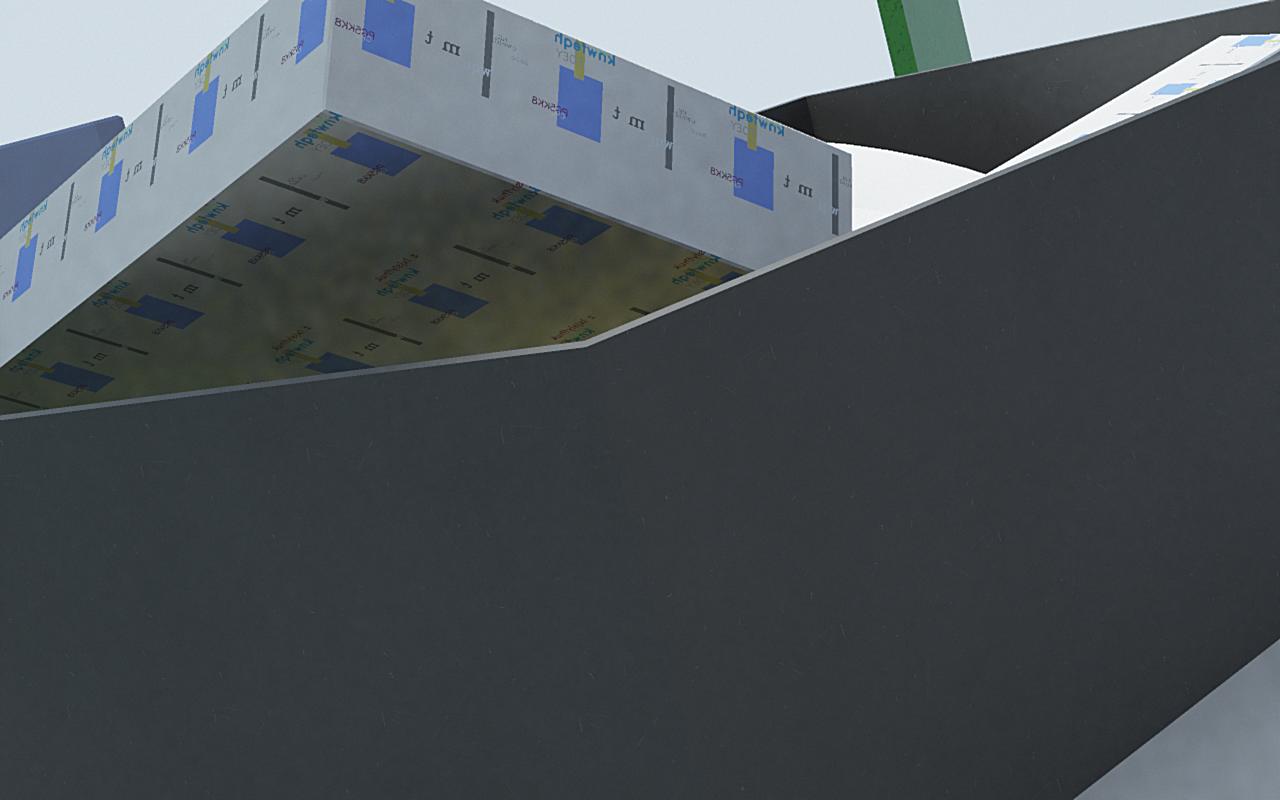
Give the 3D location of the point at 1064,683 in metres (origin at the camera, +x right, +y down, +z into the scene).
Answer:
(0.117, 0.078, 0.683)

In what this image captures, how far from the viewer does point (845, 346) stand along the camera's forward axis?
2.045 ft

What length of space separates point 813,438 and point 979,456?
70mm

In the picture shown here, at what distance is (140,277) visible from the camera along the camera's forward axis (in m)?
0.75

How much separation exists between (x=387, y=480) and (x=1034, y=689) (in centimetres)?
18.9

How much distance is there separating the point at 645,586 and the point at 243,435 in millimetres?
137

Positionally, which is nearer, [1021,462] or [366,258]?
[1021,462]

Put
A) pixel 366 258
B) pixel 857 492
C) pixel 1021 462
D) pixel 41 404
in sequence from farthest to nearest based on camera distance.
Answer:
pixel 41 404 > pixel 366 258 > pixel 1021 462 > pixel 857 492

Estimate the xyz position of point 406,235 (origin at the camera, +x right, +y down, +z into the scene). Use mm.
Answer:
(-68, -48, 721)

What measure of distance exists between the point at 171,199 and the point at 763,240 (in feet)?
0.58

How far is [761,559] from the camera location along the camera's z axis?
1.948ft

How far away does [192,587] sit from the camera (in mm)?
682

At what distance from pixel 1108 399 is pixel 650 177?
147mm

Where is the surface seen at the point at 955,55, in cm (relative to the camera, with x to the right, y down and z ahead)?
(42.2, -46.1, 330.3)

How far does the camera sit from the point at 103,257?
0.76 m

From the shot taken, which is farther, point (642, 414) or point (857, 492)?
point (857, 492)

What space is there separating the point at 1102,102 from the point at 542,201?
1.655 feet

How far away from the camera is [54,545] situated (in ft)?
2.37

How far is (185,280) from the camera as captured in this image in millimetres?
753

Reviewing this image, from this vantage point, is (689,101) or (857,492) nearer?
(857,492)

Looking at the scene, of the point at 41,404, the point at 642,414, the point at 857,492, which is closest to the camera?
the point at 642,414

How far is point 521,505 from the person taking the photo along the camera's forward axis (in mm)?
585

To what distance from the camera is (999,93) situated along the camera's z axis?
1170 millimetres
